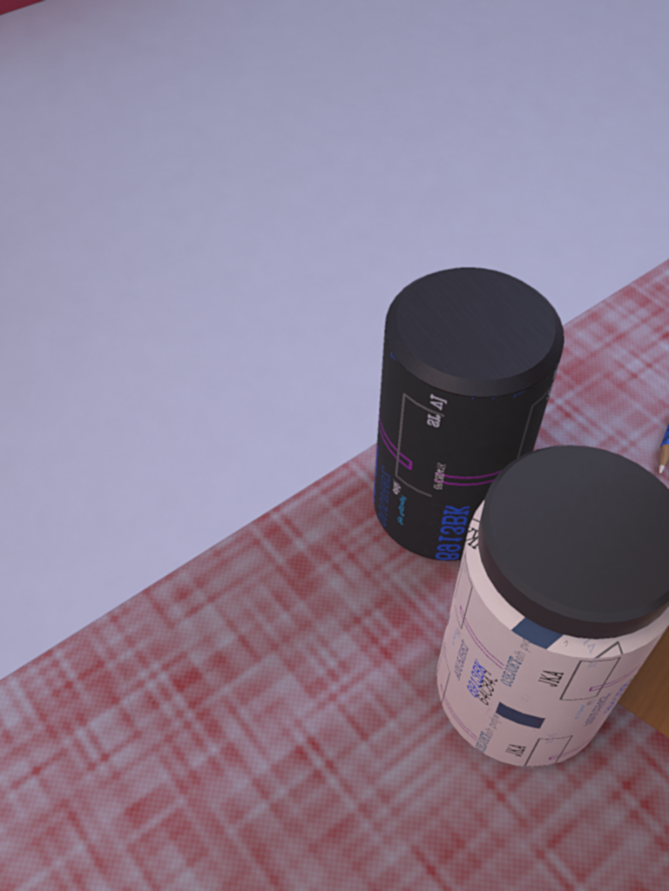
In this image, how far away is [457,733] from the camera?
0.36 meters

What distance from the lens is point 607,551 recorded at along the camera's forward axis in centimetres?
26.6

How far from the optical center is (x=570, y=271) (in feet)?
6.29

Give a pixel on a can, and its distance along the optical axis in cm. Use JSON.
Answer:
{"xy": [458, 399], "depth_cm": 31.7}

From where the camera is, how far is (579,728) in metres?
0.32

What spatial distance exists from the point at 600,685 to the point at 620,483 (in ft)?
0.21

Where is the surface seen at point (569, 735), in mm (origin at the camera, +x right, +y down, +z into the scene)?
(84, 104, 323)

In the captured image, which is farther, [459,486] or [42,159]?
[42,159]

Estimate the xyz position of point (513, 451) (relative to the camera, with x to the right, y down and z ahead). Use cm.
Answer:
(6.9, 0.2, 34.7)

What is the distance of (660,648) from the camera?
1.258ft

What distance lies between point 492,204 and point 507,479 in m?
1.88

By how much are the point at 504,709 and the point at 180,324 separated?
1.58 metres

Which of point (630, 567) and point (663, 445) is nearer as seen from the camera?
point (630, 567)

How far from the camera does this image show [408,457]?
357 mm

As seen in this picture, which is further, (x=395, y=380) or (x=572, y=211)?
(x=572, y=211)

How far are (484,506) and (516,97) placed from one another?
226.7cm

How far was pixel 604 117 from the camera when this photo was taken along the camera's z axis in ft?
7.41

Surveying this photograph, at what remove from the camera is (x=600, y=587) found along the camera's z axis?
0.26 metres
